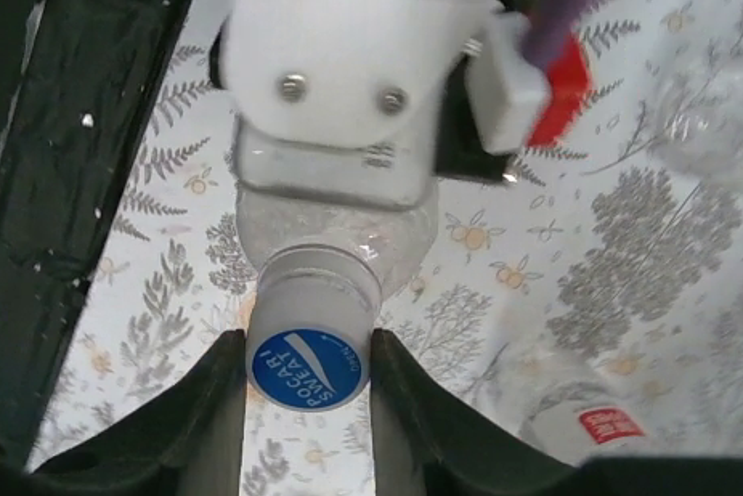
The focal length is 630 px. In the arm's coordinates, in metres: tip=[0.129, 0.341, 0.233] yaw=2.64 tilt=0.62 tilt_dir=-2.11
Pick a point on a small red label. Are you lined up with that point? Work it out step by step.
Small red label: pixel (607, 424)
Where the gripper would land if it went straight down: (305, 202)
Offset right in the image ≈ 0.142 m
Offset up in the image ≈ -0.092 m
Image right, in the arm's axes = (cos(yaw), sin(yaw)) = (cos(2.64), sin(2.64)) = (-0.877, 0.481)
Image up, in the arm's axes = (-sin(yaw), cos(yaw)) = (-0.481, -0.877)
Move = offset right × image right + offset up × image up = 0.142 × (-0.877, 0.481) + (-0.092) × (-0.481, -0.877) = (-0.080, 0.149) m
Goal = tip + move = (0.129, 0.341) + (-0.080, 0.149) = (0.049, 0.490) m
Length of the move = √((-0.080)² + 0.149²) = 0.169 m
Lined up (within 0.02 m)? 0.169 ≥ 0.02, so no
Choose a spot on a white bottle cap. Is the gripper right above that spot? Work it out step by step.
White bottle cap: pixel (318, 297)
Where the gripper would land if it went straight down: (305, 202)
Offset right in the image ≈ 0.001 m
Offset up in the image ≈ 0.017 m, after correcting for the viewing angle (in raw pixels, the point is below the landing spot)
Image right, in the arm's axes = (cos(yaw), sin(yaw)) = (cos(2.64), sin(2.64)) = (-0.877, 0.481)
Image up, in the arm's axes = (-sin(yaw), cos(yaw)) = (-0.481, -0.877)
Move = offset right × image right + offset up × image up = 0.001 × (-0.877, 0.481) + 0.017 × (-0.481, -0.877) = (-0.009, -0.014) m
Goal = tip + move = (0.129, 0.341) + (-0.009, -0.014) = (0.120, 0.327) m
Length of the move = √((-0.009)² + (-0.014)²) = 0.017 m
Lined up (within 0.02 m)? 0.017 < 0.02, so yes
